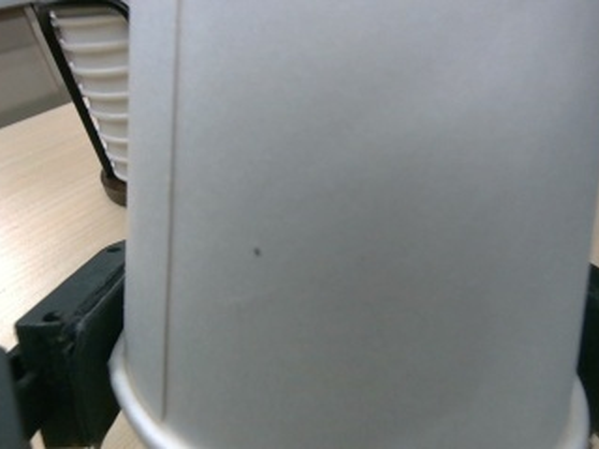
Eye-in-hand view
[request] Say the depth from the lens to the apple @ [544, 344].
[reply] no apple visible
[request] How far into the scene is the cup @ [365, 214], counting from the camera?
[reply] 5.1 cm
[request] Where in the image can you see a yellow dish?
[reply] no yellow dish in view
